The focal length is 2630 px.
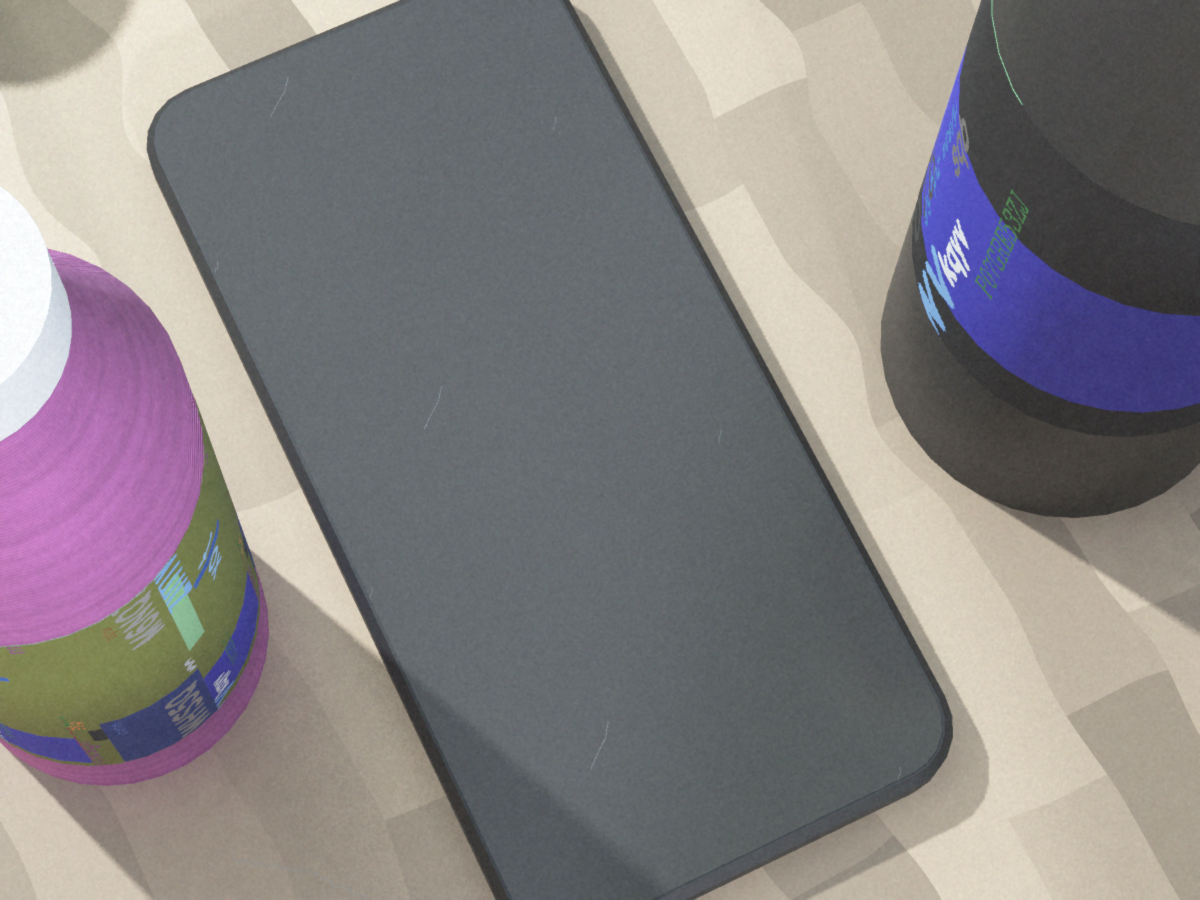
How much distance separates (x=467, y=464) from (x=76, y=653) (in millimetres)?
97

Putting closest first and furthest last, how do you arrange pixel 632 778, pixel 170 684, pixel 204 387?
pixel 170 684
pixel 632 778
pixel 204 387

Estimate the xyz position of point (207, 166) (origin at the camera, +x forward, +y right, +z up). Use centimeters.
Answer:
(43.6, -6.5, 4.7)

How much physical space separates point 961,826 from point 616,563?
2.67 inches

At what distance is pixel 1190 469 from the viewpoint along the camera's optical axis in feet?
1.398

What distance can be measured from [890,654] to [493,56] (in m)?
0.122

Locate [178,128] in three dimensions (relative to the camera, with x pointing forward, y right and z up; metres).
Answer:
(0.438, -0.070, 0.054)

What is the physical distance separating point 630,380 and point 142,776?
100 millimetres

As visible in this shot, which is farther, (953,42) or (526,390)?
(953,42)

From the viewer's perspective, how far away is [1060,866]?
1.342 feet

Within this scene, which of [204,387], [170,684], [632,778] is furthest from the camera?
[204,387]

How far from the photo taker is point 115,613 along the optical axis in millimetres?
332

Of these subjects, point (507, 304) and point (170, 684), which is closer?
point (170, 684)

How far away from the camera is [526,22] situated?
17.56 inches

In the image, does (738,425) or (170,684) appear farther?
(738,425)

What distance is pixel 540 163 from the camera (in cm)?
43.8

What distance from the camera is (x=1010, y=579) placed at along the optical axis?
1.392 feet

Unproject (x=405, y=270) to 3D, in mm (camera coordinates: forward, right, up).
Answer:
(431, -32, 29)

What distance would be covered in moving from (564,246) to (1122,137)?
14.1 cm

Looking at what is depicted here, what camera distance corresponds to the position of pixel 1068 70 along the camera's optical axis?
0.307 metres

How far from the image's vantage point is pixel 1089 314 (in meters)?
0.352

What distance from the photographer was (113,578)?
32.1 centimetres

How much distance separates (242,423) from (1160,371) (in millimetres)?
152
